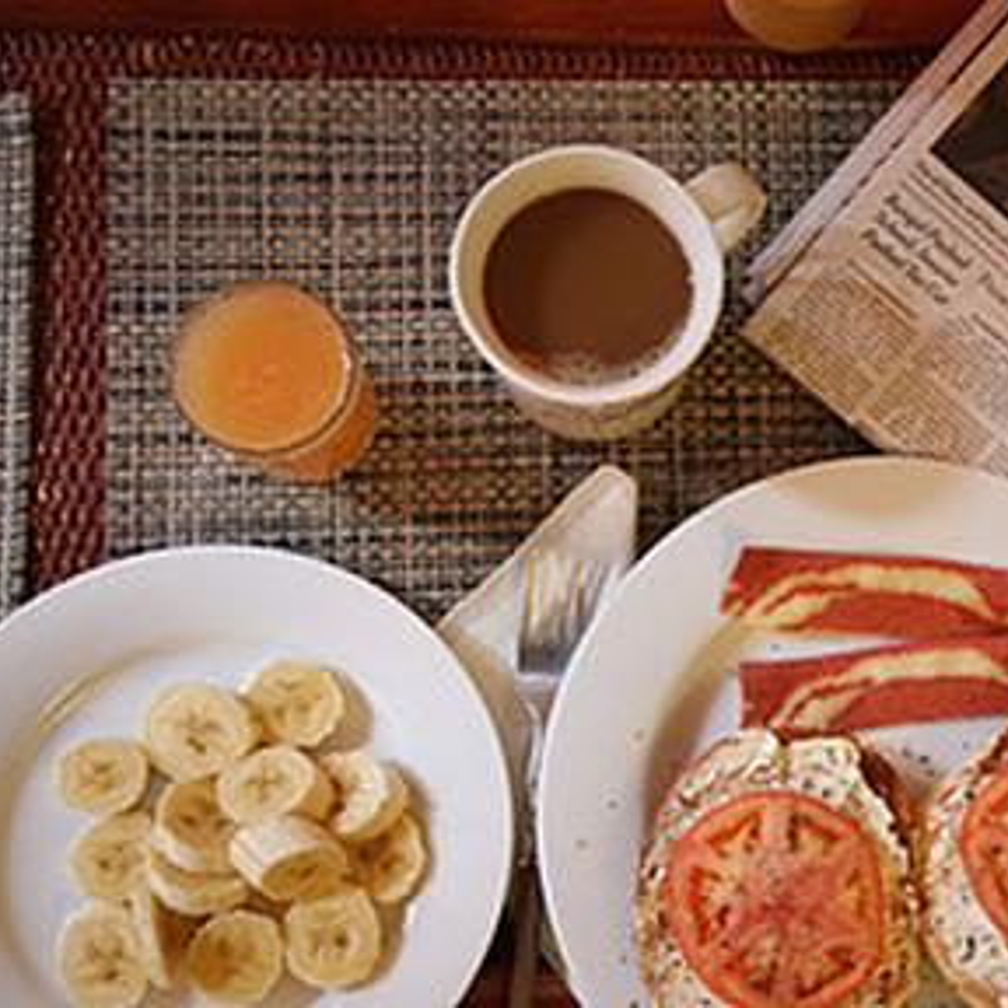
Query: What's the grasp width for the white coffee mug in centimetres? Just the number.
Result: 9.2
Query: What is the maximum extent of the banana slice at (x=288, y=859) in centimetres? Just the number.
Result: 3.9
Query: To grasp the banana slice at (x=288, y=859), what opening width is needed in centimetres? Just the number.
Result: 2.7
Query: check: width of the glass of orange juice < 4 cm?
Result: no
Query: How far is it from the white napkin at (x=505, y=607) over to the glass of orange juice at (x=274, y=379) in centimetres? Just the number.
Result: 11.2
